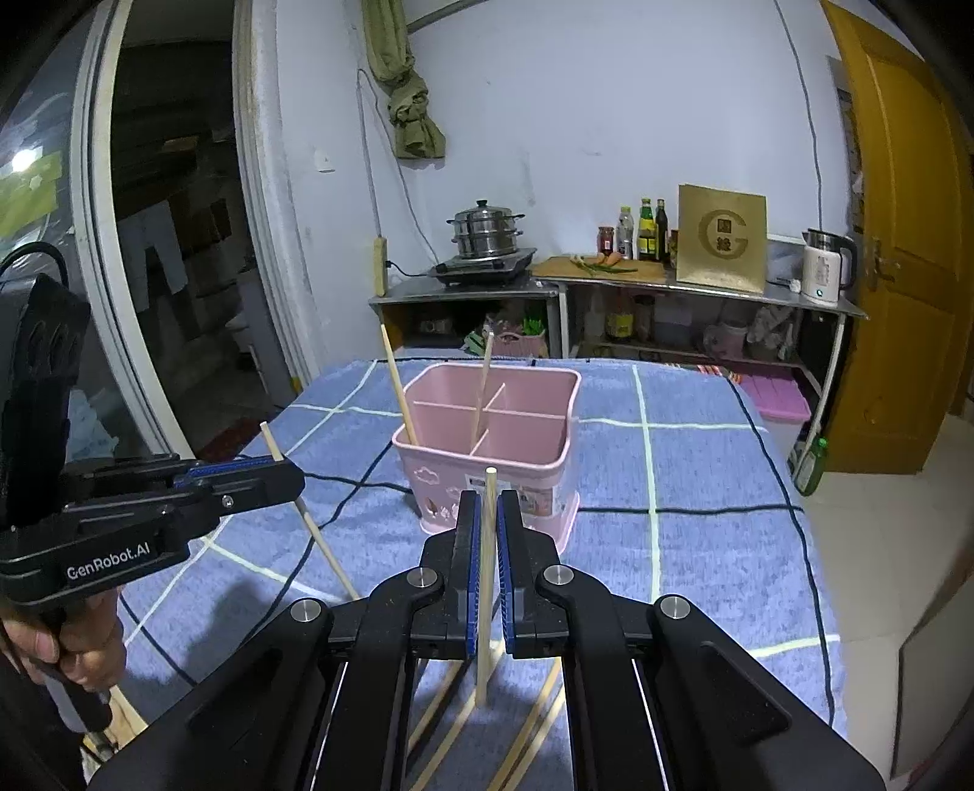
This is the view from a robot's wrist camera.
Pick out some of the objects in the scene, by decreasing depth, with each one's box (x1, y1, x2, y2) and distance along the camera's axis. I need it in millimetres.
- pink plastic basket: [493, 332, 548, 358], 1328 mm
- green glass bottle: [637, 198, 658, 261], 1290 mm
- wooden cutting board: [531, 256, 666, 284], 1233 mm
- pink plastic storage box: [741, 373, 811, 459], 1065 mm
- gold paper bag: [676, 184, 767, 293], 854 mm
- pink plastic storage box: [393, 363, 581, 552], 303 mm

